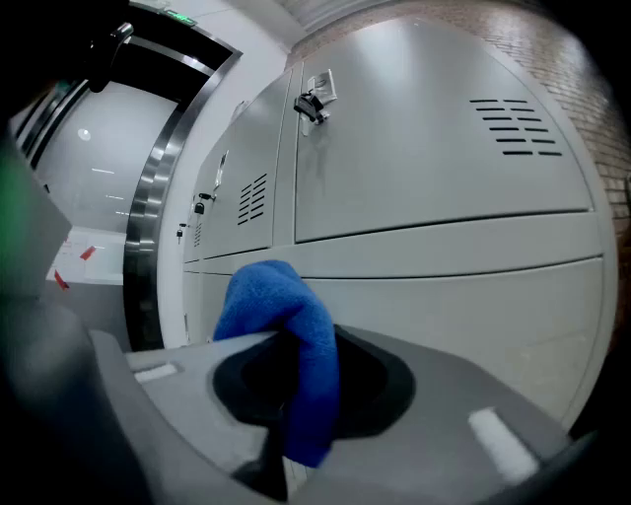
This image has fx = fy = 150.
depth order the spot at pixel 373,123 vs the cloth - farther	the spot at pixel 373,123
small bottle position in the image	not found
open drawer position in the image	not in the image
